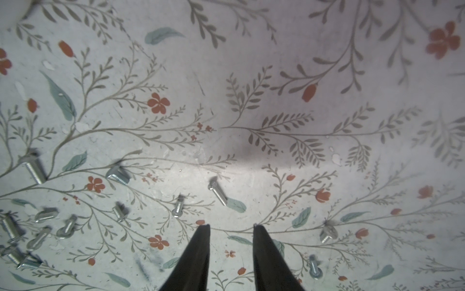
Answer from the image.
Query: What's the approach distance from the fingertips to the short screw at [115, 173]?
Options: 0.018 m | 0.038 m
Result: 0.038 m
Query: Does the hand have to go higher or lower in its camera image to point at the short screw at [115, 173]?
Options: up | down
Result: up
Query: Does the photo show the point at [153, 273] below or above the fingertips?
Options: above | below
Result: below
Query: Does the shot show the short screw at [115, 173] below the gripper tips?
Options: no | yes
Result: no
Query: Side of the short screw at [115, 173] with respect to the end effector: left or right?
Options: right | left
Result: left
